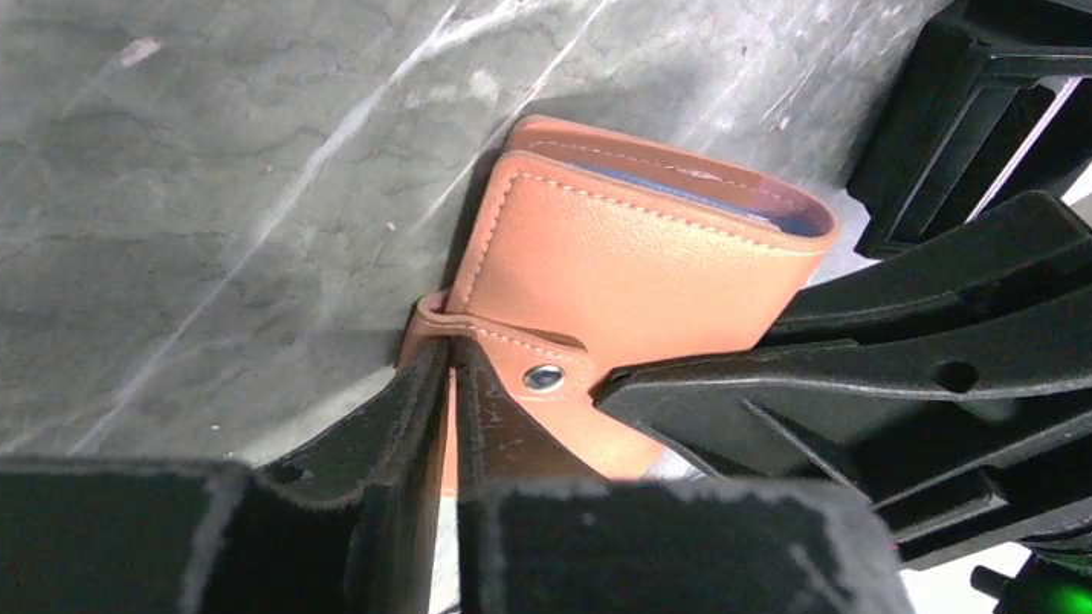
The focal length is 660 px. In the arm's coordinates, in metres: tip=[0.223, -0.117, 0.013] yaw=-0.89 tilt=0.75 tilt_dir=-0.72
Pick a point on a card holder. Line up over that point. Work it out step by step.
Card holder: at (646, 249)
Going straight down, the gripper lands at: (427, 330)
Gap right in the picture: about 0.035 m
Gap up in the picture: about 0.024 m
Picture right, in the arm's axes = (cos(yaw), sin(yaw)) = (cos(-0.89), sin(-0.89)) = (0.629, -0.777)
Picture up, in the arm's axes = (-sin(yaw), cos(yaw)) = (0.777, 0.629)
Move = gap right * picture right + gap up * picture up = 0.035 * (0.629, -0.777) + 0.024 * (0.777, 0.629) = (0.041, -0.012) m
Target = tip + move = (0.223, -0.117) + (0.041, -0.012) = (0.264, -0.129) m
Distance to move = sqrt(0.041^2 + (-0.012)^2) = 0.043 m
Lined up before the move (within 0.02 m)? 0.043 >= 0.02, so no
